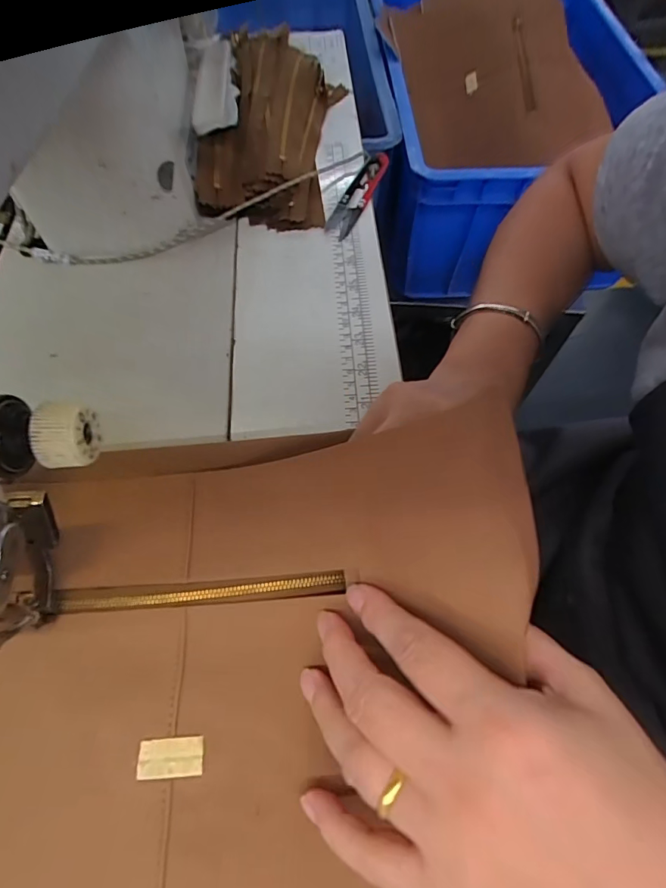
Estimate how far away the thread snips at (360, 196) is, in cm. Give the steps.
Edges: (387, 155), (336, 237)
Physical size ~ 8.2 cm
Size in the image = sqrt((387 - 336)**2 + (237 - 155)**2) = 97 px
Focal length ~ 460 px
Depth = focal length * physical size / size in the image = 460 * 8.2 / 97 = 38.9 cm
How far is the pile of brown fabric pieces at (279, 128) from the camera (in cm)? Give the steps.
Edges: (279, 27), (279, 230)
Physical size ~ 18.4 cm
Size in the image = 230 - 27 = 203 px
Depth = focal length * physical size / size in the image = 460 * 18.4 / 203 = 41.7 cm
